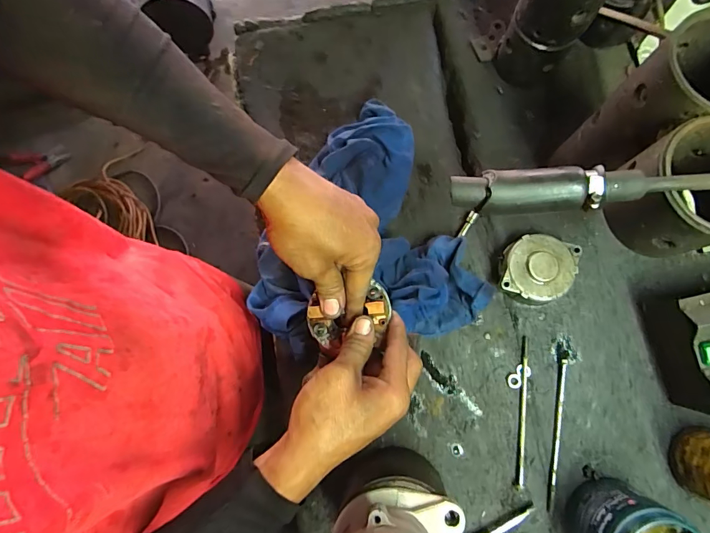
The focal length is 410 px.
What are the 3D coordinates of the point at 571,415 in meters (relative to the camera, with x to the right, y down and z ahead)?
(0.254, 0.174, 0.459)

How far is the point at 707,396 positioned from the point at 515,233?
0.257m

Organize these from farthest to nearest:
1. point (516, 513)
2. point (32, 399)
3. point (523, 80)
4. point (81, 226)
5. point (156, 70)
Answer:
point (523, 80), point (516, 513), point (81, 226), point (156, 70), point (32, 399)

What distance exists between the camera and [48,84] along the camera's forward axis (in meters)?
0.278

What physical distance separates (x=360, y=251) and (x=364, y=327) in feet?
0.236

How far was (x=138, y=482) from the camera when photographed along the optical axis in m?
0.293

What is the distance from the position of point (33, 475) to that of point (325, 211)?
0.221 metres

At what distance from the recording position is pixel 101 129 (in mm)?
1655

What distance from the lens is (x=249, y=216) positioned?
4.674ft

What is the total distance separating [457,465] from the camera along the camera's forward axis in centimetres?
46.4

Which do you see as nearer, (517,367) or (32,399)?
(32,399)

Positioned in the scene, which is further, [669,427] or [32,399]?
[669,427]

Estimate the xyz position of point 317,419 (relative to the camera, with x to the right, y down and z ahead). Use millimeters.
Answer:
(-26, 110, 299)

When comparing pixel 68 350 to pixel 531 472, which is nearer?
pixel 68 350

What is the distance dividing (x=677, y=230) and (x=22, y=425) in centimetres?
41.3

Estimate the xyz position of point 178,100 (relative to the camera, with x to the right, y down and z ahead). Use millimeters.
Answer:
(-112, -107, 274)

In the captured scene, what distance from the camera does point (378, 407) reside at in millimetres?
308

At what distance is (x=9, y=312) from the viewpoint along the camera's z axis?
22.4cm

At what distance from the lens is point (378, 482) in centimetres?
35.3

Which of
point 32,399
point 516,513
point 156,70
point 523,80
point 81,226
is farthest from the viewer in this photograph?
point 523,80

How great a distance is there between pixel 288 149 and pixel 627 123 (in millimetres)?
293

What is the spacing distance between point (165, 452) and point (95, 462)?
76mm

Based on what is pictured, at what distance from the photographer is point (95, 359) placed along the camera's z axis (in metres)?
0.267
